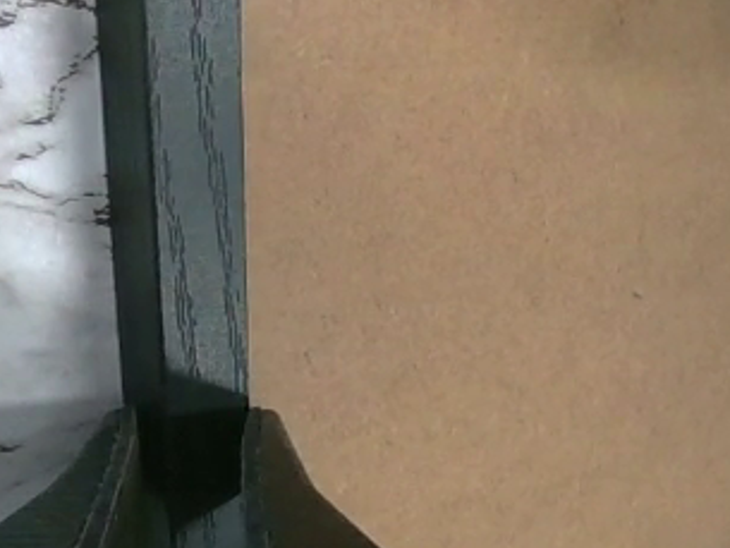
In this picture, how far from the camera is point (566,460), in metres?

0.214

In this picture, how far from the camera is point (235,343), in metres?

0.146

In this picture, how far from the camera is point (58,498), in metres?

0.101

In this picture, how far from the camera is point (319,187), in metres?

0.155

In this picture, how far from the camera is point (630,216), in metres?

0.204

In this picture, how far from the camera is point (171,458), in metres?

0.143

